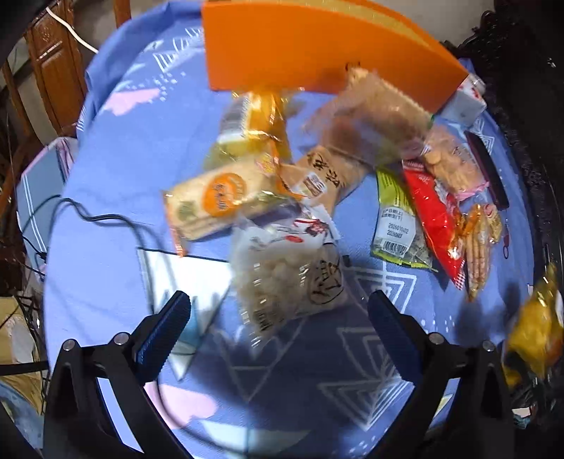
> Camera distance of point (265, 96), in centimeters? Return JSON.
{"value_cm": 16.1}
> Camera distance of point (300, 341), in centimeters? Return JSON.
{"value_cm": 15.0}
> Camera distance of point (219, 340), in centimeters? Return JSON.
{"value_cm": 14.4}
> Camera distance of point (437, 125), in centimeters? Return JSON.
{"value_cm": 17.6}
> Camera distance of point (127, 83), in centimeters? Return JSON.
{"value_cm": 20.7}
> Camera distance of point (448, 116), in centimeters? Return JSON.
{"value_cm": 25.4}
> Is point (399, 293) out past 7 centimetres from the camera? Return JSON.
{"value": true}
